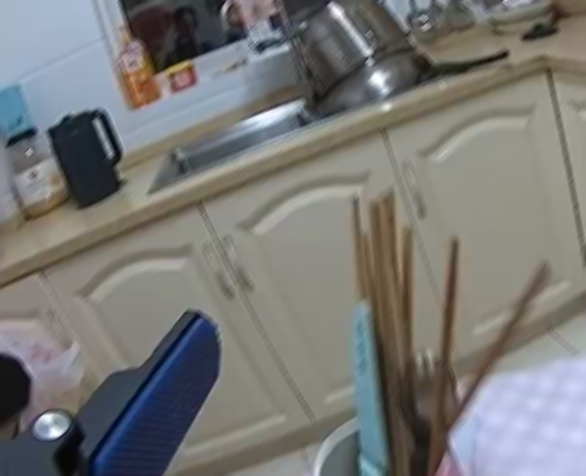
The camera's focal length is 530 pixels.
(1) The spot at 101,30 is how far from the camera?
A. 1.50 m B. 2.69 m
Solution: A
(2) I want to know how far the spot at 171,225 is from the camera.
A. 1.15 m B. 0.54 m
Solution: A
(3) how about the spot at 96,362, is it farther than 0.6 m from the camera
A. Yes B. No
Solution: A
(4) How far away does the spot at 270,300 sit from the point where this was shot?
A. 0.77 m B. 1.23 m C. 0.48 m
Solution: B
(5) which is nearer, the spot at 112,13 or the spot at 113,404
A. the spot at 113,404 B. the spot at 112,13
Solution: A
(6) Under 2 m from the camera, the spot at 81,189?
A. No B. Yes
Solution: B
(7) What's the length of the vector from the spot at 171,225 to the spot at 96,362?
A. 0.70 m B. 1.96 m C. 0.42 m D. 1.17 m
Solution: C
